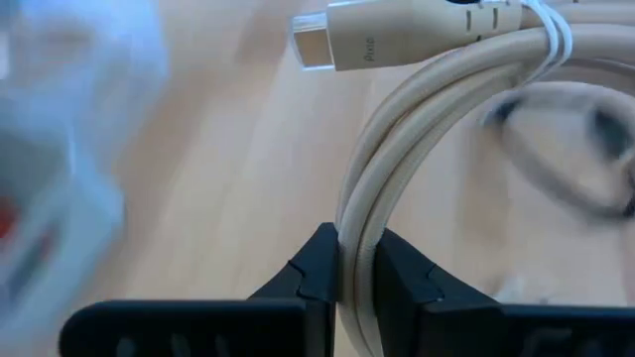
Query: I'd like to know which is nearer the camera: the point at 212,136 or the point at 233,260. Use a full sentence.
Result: Between the point at 212,136 and the point at 233,260, the one more in the foreground is the point at 233,260.
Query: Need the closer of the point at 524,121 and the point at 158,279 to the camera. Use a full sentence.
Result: Between the point at 524,121 and the point at 158,279, the lens is nearest to the point at 158,279.
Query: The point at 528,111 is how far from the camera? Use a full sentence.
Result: The point at 528,111 appears at a camera distance of 13.0 inches.
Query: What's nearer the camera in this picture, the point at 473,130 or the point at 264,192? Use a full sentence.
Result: Of the point at 473,130 and the point at 264,192, the lower depth value goes to the point at 264,192.
